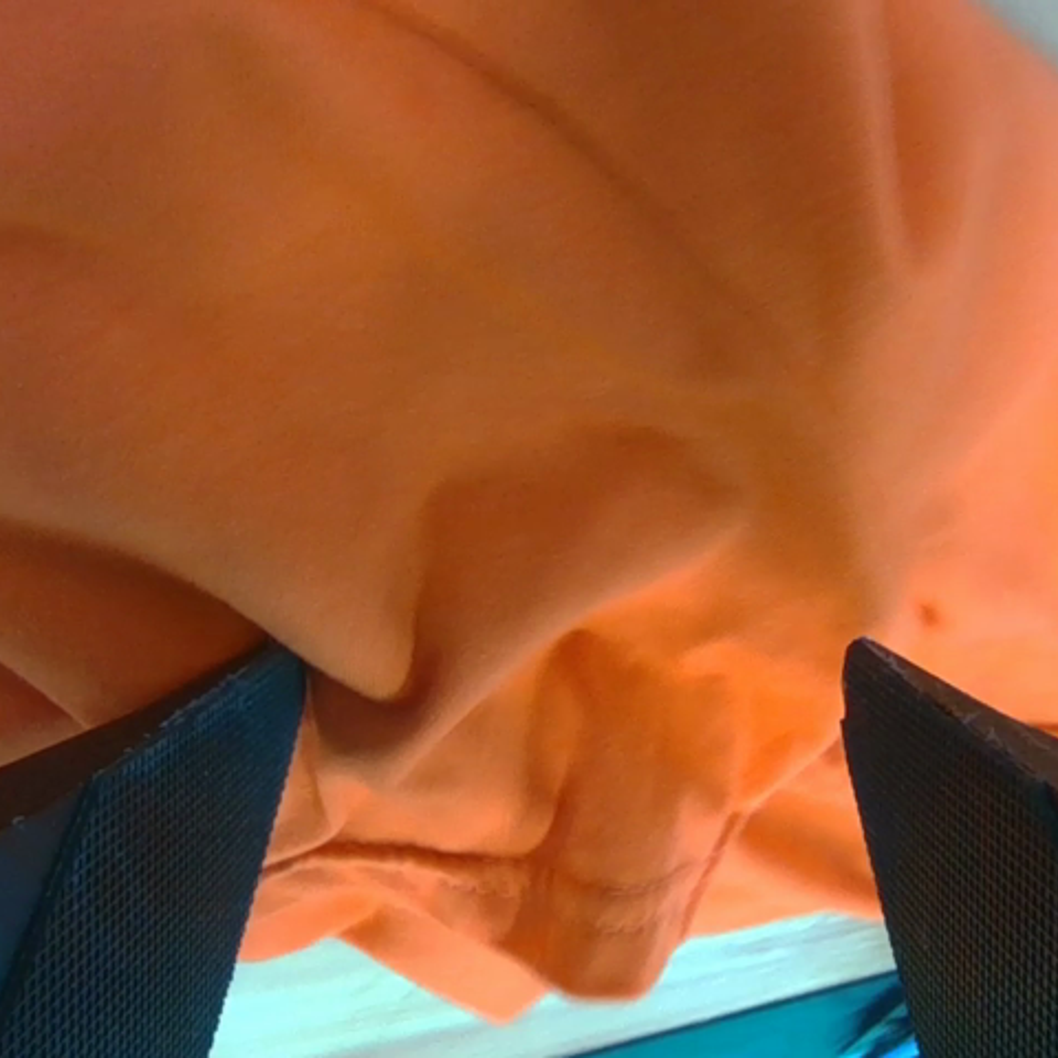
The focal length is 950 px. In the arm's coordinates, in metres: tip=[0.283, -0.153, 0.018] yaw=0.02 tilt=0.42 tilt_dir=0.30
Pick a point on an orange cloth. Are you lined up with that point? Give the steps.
Orange cloth: pixel (594, 351)
Where the gripper would land: (558, 641)
Offset right in the picture ≈ 0.010 m
Offset up in the picture ≈ 0.045 m
Picture right, in the arm's axes = (cos(yaw), sin(yaw)) = (cos(0.02), sin(0.02)) = (1.000, 0.020)
Picture up, in the arm's axes = (-sin(yaw), cos(yaw)) = (-0.020, 1.000)
Move = offset right × picture right + offset up × picture up = 0.010 × (1.000, 0.020) + 0.045 × (-0.020, 1.000) = (0.009, 0.045) m
Goal = tip + move = (0.283, -0.153) + (0.009, 0.045) = (0.292, -0.108) m
Distance to move = √(0.009² + 0.045²) = 0.046 m
Lined up (within 0.02 m)? 0.046 ≥ 0.02, so no
